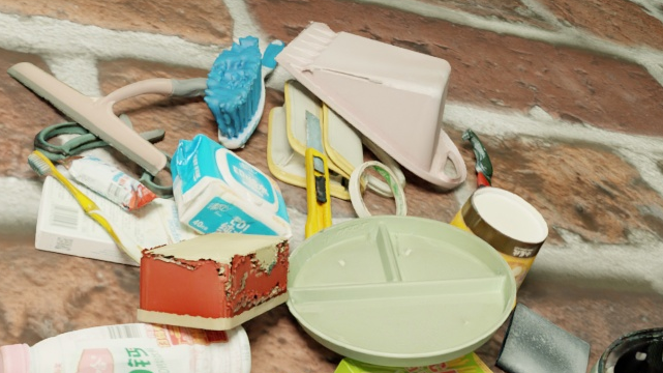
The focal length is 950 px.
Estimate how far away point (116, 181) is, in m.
0.92
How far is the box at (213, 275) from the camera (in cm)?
83.4
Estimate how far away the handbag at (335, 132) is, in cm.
117.9
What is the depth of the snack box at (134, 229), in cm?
92.5
